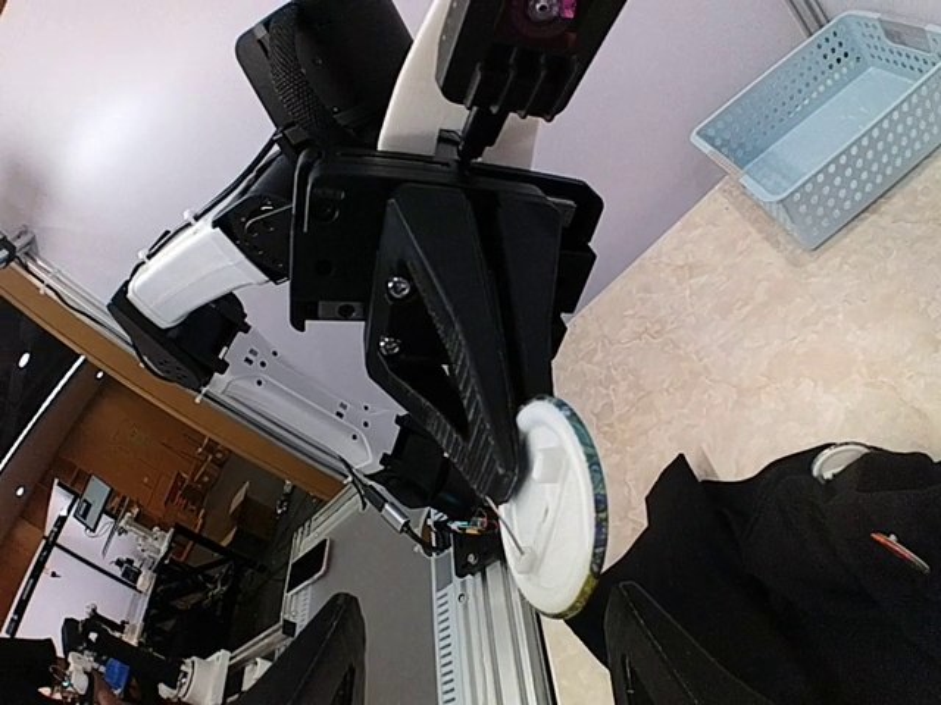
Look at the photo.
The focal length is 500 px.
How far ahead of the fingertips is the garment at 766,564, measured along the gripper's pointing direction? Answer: roughly 11.7 cm
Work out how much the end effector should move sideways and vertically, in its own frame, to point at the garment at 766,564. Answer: 18.5 cm to the right / 14.4 cm down
